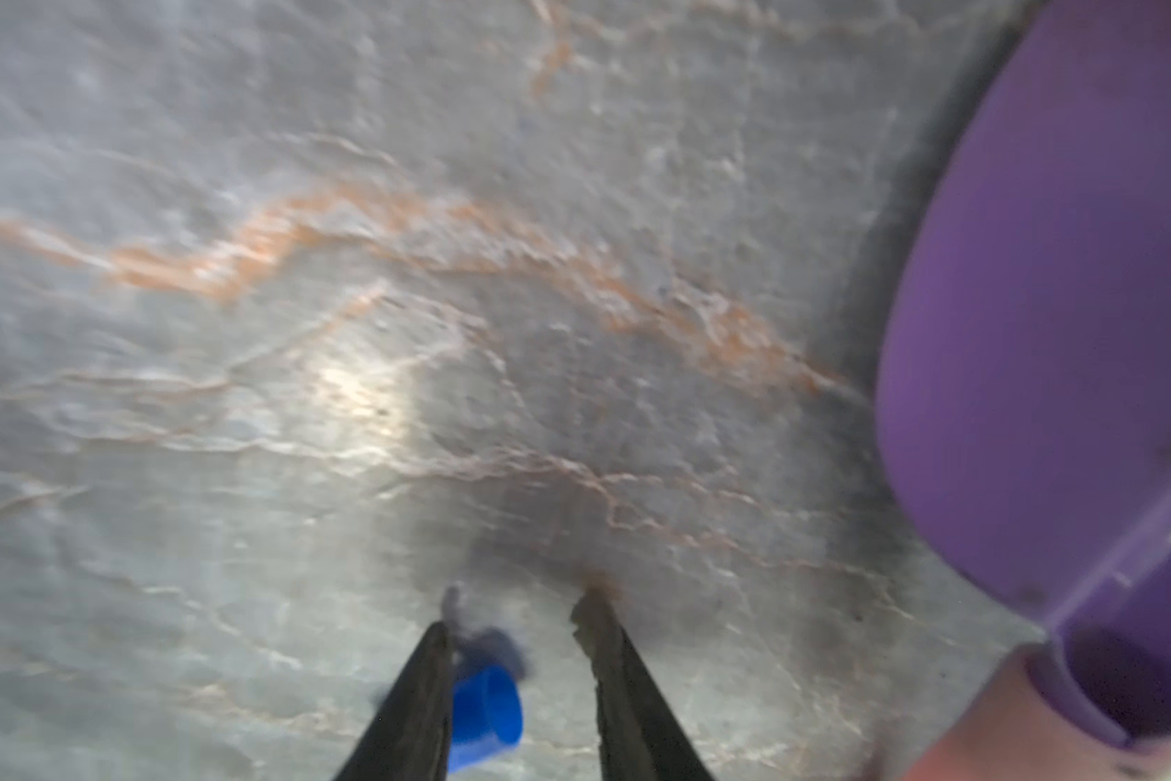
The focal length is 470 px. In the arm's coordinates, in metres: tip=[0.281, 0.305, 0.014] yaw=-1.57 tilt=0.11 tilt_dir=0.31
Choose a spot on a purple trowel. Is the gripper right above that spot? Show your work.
Purple trowel: pixel (1043, 339)
Going straight down, the gripper lands at: (518, 635)
Gap right in the picture ≈ 0.064 m
Gap up in the picture ≈ 0.065 m
Picture right, in the arm's axes = (cos(yaw), sin(yaw)) = (cos(-1.57), sin(-1.57)) = (0.001, -1.000)
Picture up, in the arm's axes = (-sin(yaw), cos(yaw)) = (1.000, 0.001)
Move = gap right · picture right + gap up · picture up = 0.064 · (0.001, -1.000) + 0.065 · (1.000, 0.001) = (0.065, -0.064) m
Goal = tip + move = (0.281, 0.305) + (0.065, -0.064) = (0.346, 0.241) m
Length of the move = √(0.065² + (-0.064)²) = 0.091 m
Lined up (within 0.02 m)? 0.091 ≥ 0.02, so no
